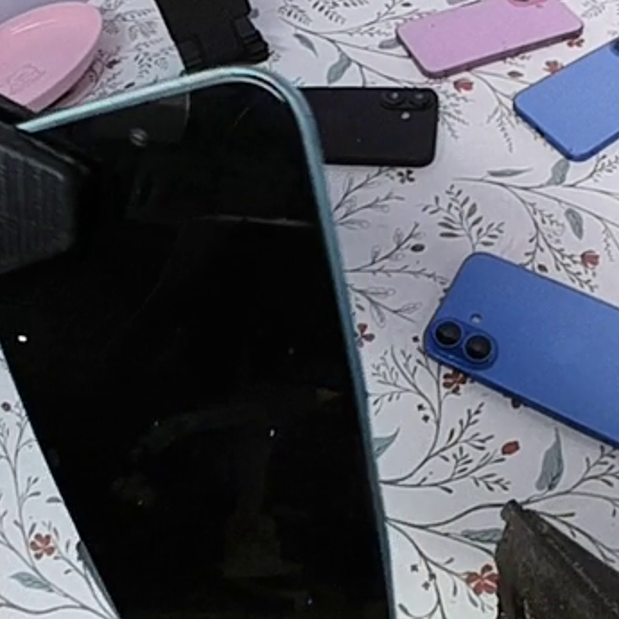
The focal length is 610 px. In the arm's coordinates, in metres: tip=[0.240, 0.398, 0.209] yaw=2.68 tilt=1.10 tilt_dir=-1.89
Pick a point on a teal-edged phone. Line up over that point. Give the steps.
Teal-edged phone: at (194, 379)
Spot straight below the gripper: (282, 577)
Offset right in the picture ≈ -0.006 m
Offset up in the picture ≈ 0.033 m
Picture right, in the arm's axes = (cos(yaw), sin(yaw)) = (cos(2.68), sin(2.68)) = (-0.895, 0.445)
Picture up, in the arm's axes = (-sin(yaw), cos(yaw)) = (-0.445, -0.895)
Move = offset right × picture right + offset up × picture up = -0.006 × (-0.895, 0.445) + 0.033 × (-0.445, -0.895) = (-0.009, -0.032) m
Target = tip + move = (0.240, 0.398) + (-0.009, -0.032) = (0.231, 0.366) m
Length of the move = √((-0.009)² + (-0.032)²) = 0.033 m
Lined up before the move (within 0.02 m)? 0.033 ≥ 0.02, so no
